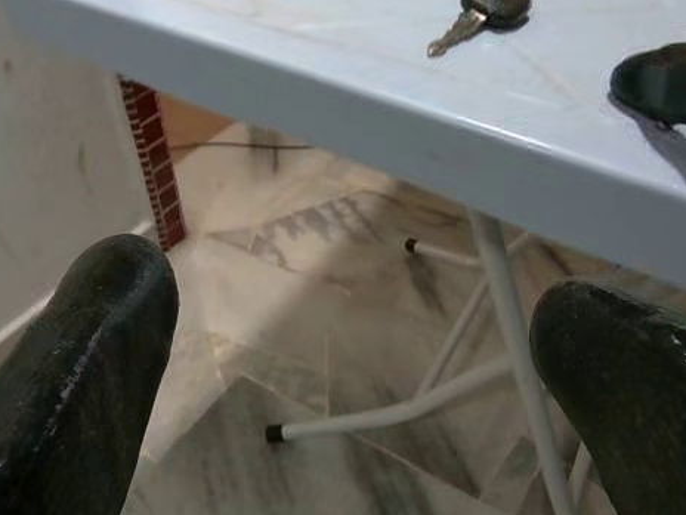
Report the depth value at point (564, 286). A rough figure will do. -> It's about 0.10 m away.
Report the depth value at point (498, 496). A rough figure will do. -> It's about 0.88 m away.
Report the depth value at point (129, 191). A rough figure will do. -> It's about 1.08 m away.
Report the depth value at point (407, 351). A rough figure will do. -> It's about 1.04 m away.
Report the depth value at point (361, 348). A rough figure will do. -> It's about 1.05 m away.
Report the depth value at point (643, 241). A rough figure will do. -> It's about 0.24 m away.
